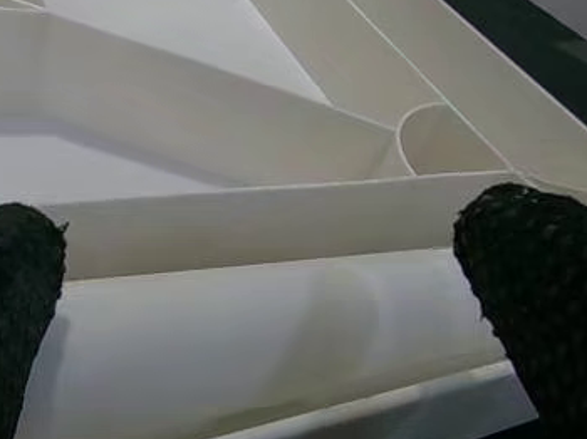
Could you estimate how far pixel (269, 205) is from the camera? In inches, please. Approximately 5.9 inches.
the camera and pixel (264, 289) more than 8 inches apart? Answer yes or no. No.
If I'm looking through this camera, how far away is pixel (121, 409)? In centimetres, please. Approximately 10.3 centimetres.
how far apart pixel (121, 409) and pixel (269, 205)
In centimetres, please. Approximately 6.1 centimetres.
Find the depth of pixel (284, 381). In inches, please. Approximately 4.7 inches.
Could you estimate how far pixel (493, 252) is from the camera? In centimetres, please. Approximately 9.7 centimetres.
